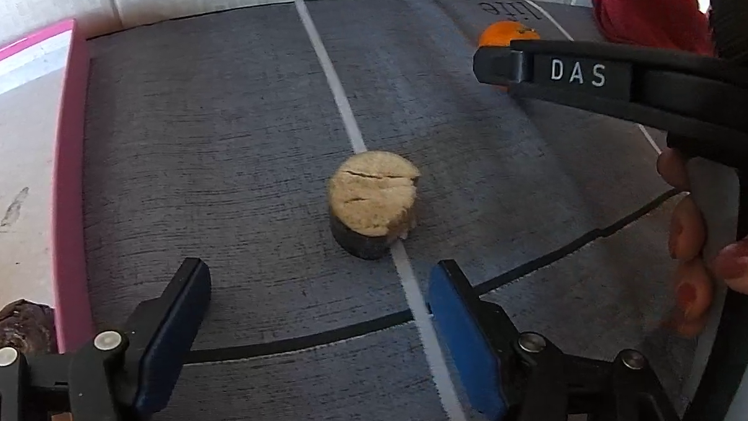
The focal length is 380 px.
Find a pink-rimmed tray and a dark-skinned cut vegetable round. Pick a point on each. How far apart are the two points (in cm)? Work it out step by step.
Pink-rimmed tray: at (68, 177), depth ≈ 13.1 cm
Dark-skinned cut vegetable round: at (373, 204), depth ≈ 12.3 cm
Difference in the image plane ≈ 12.0 cm
Depth difference = 13.1 − 12.3 = 0.8 cm
Total distance = √(difference in the image plane² + depth difference²) = √(12.0² + 0.8²) = 12.0 cm
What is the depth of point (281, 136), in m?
0.169
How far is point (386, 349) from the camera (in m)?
0.114
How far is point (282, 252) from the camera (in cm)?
13.5
